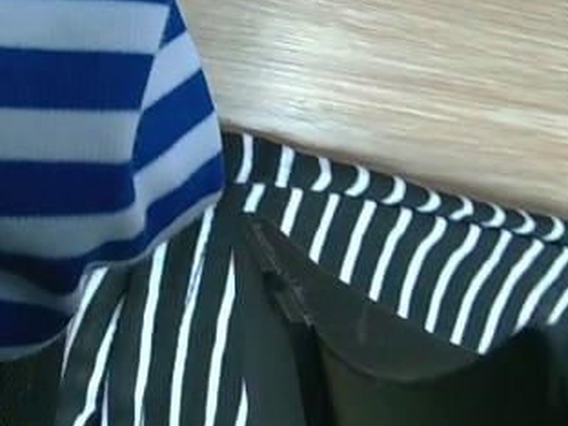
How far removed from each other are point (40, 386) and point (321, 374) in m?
0.045

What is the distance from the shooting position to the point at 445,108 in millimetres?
176

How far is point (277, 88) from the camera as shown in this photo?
0.159 m

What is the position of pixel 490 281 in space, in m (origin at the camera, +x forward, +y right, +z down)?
(0.202, 0.054, 0.017)

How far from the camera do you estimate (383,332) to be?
0.283 ft

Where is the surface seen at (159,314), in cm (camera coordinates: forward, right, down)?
(17.4, -3.0, 2.4)

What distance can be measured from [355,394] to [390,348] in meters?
0.023

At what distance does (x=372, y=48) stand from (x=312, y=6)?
18mm

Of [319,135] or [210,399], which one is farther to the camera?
[210,399]

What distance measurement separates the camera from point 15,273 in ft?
0.224

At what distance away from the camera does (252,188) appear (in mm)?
165

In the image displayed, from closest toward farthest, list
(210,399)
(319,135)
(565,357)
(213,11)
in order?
1. (565,357)
2. (213,11)
3. (319,135)
4. (210,399)

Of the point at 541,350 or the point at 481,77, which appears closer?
the point at 541,350

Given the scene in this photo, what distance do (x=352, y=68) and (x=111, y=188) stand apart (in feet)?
0.354

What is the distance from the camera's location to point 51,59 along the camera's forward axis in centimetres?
5.8

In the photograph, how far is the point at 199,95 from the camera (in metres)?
0.137

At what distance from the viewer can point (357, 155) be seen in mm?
174

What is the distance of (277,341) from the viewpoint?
0.295ft

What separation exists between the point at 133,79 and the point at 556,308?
179 millimetres

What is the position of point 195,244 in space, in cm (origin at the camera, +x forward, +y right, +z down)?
(16.9, -2.1, 0.7)

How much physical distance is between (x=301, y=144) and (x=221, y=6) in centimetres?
3.8

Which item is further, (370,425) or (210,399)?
(210,399)

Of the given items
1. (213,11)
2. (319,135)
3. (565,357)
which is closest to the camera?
(565,357)
